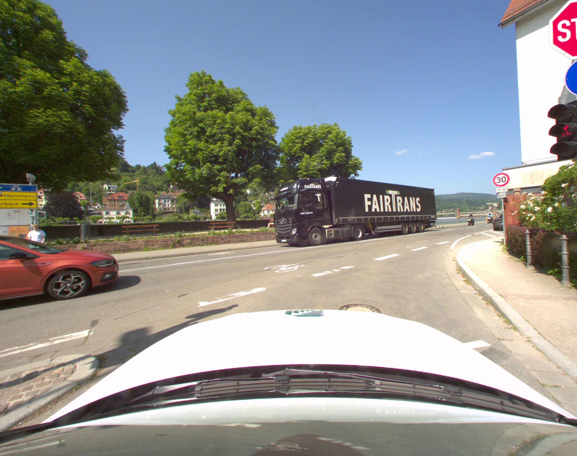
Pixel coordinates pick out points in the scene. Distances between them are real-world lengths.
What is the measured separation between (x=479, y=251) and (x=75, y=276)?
12.3 meters

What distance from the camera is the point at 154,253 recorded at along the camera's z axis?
13233 millimetres

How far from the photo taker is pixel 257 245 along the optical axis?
15.2 metres

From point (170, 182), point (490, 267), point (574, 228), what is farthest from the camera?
point (170, 182)

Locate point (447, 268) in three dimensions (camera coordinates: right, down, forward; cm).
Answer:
(445, 113, 645)

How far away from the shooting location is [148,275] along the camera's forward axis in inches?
290

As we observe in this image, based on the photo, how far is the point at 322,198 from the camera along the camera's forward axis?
549 inches

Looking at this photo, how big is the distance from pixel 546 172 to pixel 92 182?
1091 inches

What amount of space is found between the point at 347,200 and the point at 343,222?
1.54 meters

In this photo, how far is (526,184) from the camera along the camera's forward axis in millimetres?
9331

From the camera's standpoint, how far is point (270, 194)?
24.2 metres

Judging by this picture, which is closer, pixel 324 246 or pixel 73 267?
pixel 73 267

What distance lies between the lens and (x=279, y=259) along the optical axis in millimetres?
9102

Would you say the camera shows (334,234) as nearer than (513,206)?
No

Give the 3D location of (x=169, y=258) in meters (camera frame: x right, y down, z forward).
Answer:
(-5.54, 1.42, 11.57)

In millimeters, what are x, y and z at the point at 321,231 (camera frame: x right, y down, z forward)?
(1978, 205, 13775)

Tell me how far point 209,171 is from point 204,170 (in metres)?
0.42

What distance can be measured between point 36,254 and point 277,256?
6.64 metres

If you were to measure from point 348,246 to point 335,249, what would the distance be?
1.33 metres

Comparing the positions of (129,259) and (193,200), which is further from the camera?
(193,200)

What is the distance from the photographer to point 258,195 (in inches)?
866

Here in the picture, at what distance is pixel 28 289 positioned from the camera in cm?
506

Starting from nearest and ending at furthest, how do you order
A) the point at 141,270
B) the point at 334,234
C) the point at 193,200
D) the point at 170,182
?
the point at 141,270 → the point at 334,234 → the point at 170,182 → the point at 193,200
